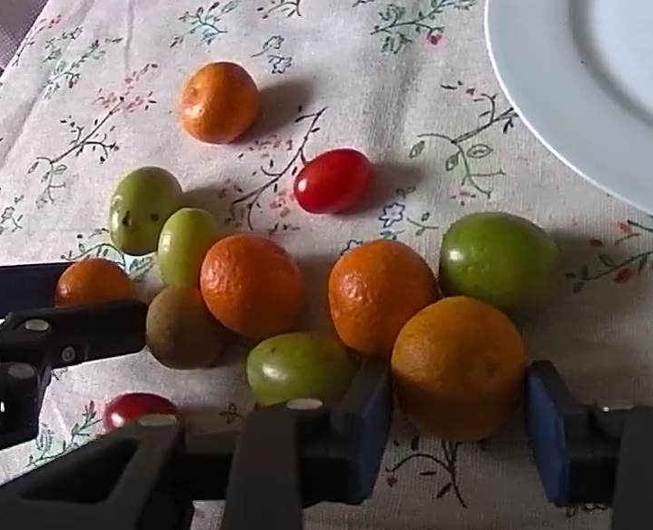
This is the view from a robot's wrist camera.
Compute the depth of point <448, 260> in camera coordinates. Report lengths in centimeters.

17.7 cm

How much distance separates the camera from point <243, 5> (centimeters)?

31.0 cm

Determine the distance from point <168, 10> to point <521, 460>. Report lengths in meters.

0.293 m

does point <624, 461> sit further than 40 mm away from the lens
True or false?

true

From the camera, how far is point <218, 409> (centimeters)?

20.9 cm

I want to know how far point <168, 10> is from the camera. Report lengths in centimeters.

34.2 cm

